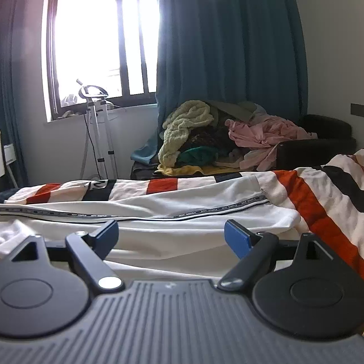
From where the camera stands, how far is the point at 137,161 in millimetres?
1518

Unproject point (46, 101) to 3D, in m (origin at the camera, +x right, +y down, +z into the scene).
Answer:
(-1.245, -0.733, 1.525)

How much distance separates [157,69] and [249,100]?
31.87 inches

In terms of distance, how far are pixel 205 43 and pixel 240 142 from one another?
2.934 feet

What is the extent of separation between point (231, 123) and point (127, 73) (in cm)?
104.1

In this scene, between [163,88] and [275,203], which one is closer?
[275,203]

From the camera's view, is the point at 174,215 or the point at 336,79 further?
the point at 336,79

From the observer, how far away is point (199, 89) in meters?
1.539

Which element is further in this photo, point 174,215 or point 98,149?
point 98,149

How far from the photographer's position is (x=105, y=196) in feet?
2.012

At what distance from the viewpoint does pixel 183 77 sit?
1491 millimetres

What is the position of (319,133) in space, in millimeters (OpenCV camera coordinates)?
(1138, -389, 1416)

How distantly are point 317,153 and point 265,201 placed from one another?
2.850ft

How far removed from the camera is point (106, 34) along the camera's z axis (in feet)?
4.824

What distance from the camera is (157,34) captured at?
1.493 meters

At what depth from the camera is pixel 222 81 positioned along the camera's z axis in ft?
5.011

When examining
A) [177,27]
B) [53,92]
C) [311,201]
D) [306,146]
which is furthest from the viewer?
[53,92]

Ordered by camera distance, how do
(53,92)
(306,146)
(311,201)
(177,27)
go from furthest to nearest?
(53,92) > (177,27) > (306,146) > (311,201)

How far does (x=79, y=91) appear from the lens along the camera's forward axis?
1220 millimetres

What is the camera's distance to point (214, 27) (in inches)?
52.93

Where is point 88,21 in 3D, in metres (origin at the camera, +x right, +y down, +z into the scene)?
(-0.864, -1.517, 1.383)

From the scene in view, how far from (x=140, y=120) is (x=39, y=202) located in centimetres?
123.3

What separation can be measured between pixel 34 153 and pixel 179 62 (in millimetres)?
1558
